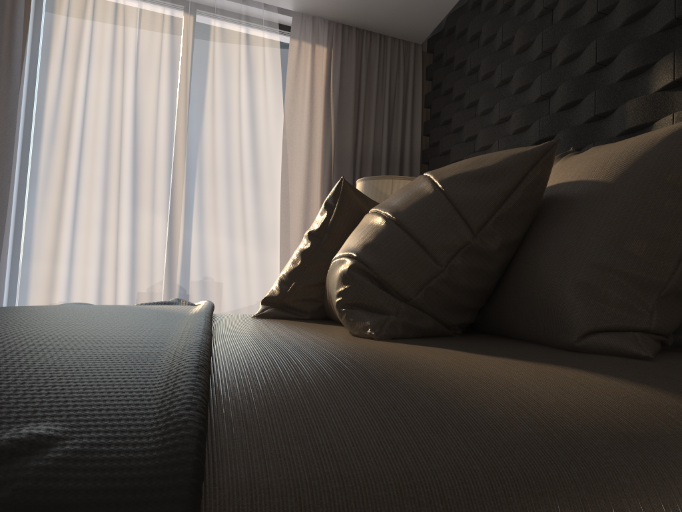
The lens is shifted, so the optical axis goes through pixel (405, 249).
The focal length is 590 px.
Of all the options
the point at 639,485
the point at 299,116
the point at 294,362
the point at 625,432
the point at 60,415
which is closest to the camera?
the point at 60,415

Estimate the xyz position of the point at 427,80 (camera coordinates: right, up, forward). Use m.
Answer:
(0.16, 1.20, 4.14)

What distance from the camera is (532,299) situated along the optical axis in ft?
3.61

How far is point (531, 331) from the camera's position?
1.10m

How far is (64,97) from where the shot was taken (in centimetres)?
323

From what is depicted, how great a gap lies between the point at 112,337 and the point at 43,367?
163 mm

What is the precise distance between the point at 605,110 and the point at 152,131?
101 inches

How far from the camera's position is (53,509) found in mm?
380

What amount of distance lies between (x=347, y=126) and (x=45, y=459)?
3686mm

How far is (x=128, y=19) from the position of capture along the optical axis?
3.46 metres

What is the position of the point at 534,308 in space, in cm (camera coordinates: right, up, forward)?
(24, -11, 109)

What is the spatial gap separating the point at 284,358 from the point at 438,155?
10.6 feet

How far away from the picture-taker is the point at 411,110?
418 cm

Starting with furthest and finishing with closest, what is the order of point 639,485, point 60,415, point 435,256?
point 435,256 → point 639,485 → point 60,415

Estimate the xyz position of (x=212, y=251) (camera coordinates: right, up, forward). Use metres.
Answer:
(-1.18, -0.01, 3.57)

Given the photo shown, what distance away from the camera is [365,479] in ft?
1.57

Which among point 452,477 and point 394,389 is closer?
point 452,477

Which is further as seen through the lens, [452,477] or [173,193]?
[173,193]

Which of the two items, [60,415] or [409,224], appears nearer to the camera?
[60,415]

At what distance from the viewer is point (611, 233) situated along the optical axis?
1034 millimetres

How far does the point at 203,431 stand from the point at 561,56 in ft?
7.67

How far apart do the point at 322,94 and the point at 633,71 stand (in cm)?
243

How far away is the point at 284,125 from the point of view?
381 cm
